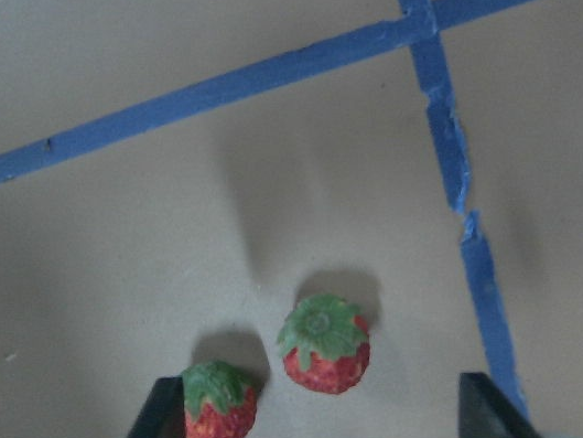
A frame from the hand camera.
1. What's the strawberry located at [324, 339]'s width?
a: 0.020 m
b: 0.009 m
c: 0.031 m
d: 0.014 m
c: 0.031 m
2. Find the distance between the strawberry located at [324, 339] and the camera.
a: 0.313 m
b: 0.169 m
b: 0.169 m
